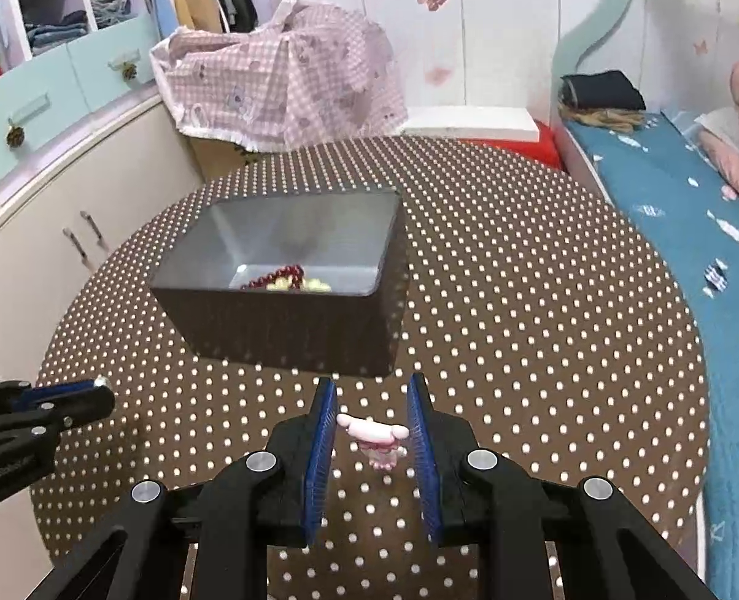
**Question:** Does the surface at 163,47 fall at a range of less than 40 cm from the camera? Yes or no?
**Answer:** no

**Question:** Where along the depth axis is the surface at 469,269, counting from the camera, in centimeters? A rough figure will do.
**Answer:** 27 cm

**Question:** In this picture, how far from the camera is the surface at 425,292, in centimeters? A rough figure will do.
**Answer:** 26 cm

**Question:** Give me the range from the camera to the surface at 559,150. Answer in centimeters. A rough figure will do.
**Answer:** 130 cm

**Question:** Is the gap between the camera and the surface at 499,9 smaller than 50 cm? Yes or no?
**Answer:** no

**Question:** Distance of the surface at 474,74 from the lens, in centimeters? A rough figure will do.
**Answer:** 135 cm

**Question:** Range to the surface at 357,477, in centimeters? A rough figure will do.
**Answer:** 17 cm

